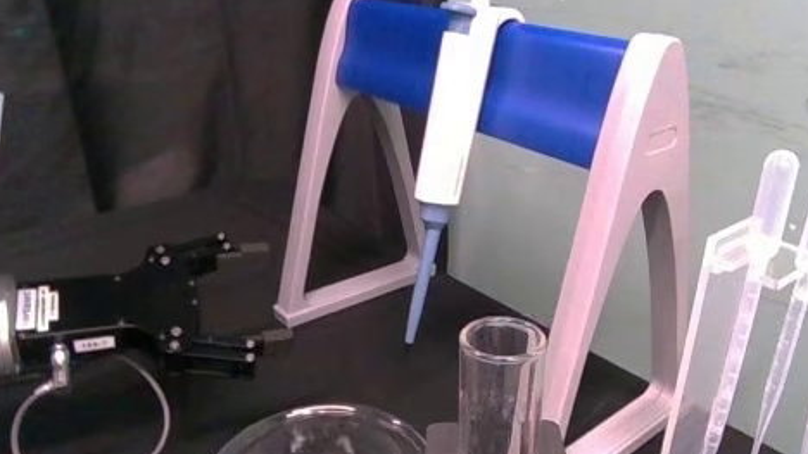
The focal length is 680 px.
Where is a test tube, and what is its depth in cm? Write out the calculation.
Position in the image: (501, 347)
Opposite edges: (460, 450), (534, 451)
Apparent span = sqrt((534 - 460)^2 + (451 - 450)^2) = 74 px
Physical span: about 1.6 cm
Distance = focal length * physical span / apparent span = 680 * 1.6 / 74 = 14.7 cm
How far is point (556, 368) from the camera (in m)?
0.38
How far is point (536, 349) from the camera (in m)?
0.14
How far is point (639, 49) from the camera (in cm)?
33.5
